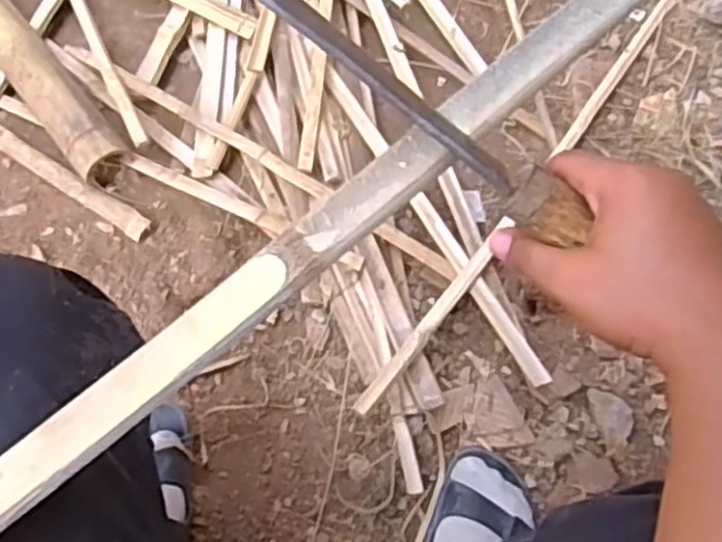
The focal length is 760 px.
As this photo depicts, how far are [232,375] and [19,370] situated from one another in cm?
45.3

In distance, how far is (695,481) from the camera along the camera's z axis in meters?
0.312

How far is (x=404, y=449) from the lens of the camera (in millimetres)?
785

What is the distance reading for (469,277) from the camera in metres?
0.866

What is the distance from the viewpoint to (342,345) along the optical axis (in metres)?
0.867

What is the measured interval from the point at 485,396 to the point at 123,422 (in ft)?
1.814

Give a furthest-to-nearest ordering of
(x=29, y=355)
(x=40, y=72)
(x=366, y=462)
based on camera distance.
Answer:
(x=40, y=72), (x=366, y=462), (x=29, y=355)

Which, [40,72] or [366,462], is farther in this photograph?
[40,72]

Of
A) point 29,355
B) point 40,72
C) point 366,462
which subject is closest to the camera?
point 29,355

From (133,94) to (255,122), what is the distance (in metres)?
0.163

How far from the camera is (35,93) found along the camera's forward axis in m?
0.928

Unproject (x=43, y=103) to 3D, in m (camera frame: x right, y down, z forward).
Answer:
(-0.394, -0.209, 0.926)

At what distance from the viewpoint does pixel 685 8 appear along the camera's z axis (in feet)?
3.830

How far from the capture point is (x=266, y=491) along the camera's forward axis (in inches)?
31.90

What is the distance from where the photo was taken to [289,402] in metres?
0.844

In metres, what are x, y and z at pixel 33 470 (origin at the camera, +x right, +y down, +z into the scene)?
(-0.155, 0.093, 0.365)

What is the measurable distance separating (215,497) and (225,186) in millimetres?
367

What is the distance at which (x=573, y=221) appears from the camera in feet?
1.230

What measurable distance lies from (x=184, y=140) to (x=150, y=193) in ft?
0.270

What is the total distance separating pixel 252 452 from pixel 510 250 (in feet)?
1.654

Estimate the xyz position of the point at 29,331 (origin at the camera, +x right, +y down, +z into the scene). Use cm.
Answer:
(-18.5, 3.2, 42.4)

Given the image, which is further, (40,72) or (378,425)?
(40,72)
